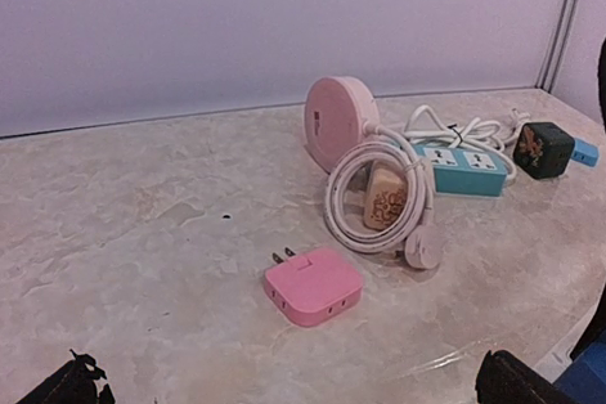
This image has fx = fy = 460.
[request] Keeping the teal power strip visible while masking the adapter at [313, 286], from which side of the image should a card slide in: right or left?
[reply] left
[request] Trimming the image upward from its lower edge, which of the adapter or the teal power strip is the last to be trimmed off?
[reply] the teal power strip
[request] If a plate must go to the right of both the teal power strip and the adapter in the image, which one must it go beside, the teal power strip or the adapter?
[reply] the teal power strip
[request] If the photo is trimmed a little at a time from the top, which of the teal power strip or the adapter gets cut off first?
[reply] the teal power strip
